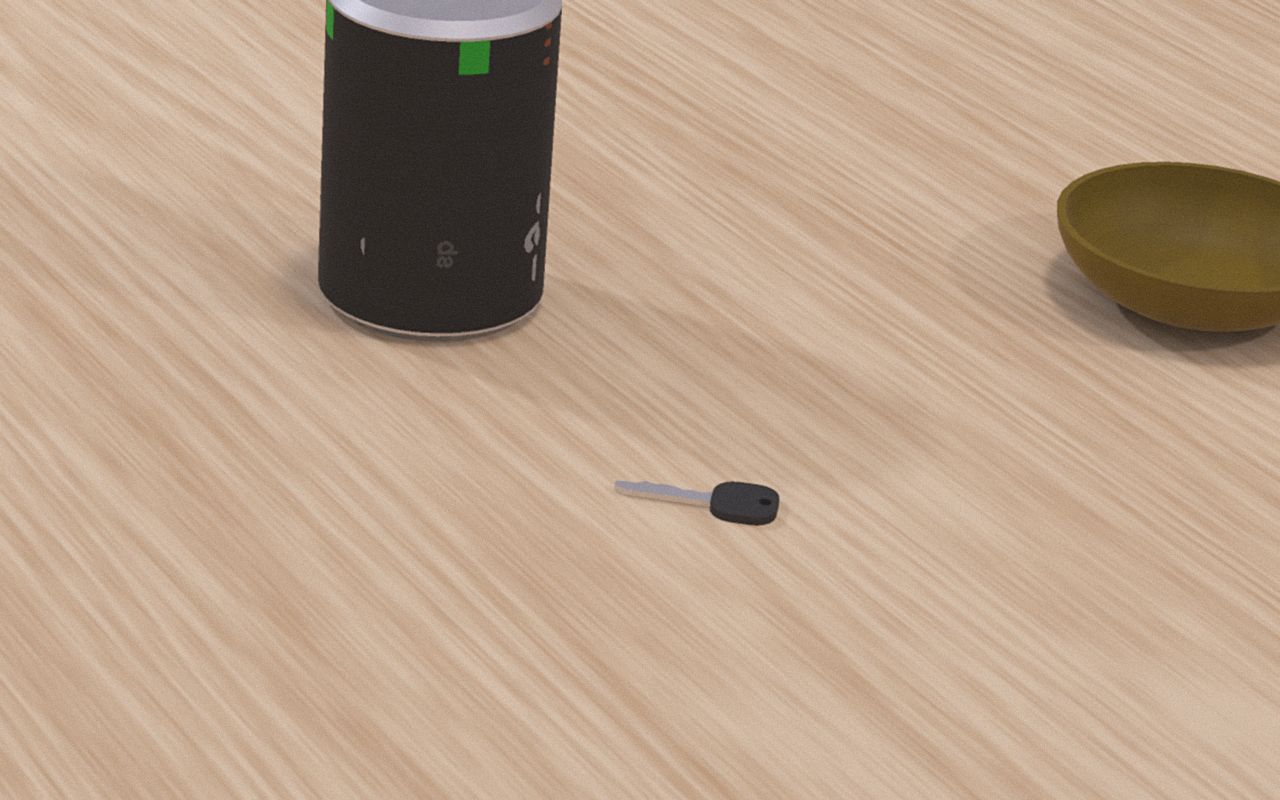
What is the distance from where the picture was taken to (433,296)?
1034mm

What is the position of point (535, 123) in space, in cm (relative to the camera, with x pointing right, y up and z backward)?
(-3.3, 8.7, -102.4)

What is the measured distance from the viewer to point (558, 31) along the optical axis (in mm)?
1024

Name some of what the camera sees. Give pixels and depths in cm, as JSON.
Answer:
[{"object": "key", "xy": [720, 501], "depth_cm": 96.4}]

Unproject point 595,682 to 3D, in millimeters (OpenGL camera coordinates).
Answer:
(-12, -76, -879)

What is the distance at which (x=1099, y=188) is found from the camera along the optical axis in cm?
113.4

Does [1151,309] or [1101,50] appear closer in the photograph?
[1151,309]

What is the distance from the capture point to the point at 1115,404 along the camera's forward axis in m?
1.043

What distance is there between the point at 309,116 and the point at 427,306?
185 mm

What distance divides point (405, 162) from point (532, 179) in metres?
0.044

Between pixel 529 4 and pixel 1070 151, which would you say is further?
pixel 1070 151

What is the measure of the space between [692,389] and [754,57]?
0.925ft

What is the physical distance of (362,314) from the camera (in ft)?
3.425

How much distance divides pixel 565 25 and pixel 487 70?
0.297 m

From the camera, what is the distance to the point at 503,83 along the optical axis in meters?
1.007

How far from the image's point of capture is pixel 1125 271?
106.7 cm

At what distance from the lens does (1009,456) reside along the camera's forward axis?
3.305 ft

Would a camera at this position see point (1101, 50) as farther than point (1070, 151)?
Yes
